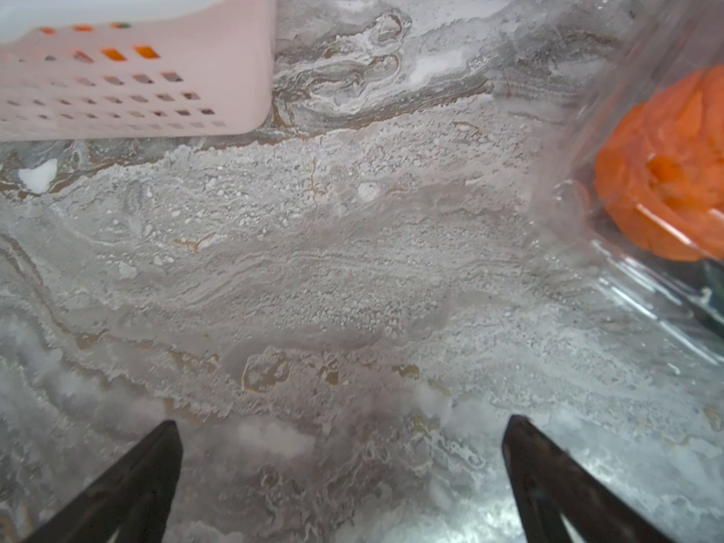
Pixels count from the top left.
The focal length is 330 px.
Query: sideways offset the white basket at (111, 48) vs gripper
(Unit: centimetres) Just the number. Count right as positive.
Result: -7.1
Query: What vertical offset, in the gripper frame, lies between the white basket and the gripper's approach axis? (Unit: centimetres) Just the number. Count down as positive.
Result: -9.3
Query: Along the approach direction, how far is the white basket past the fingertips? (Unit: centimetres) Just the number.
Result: 5.2
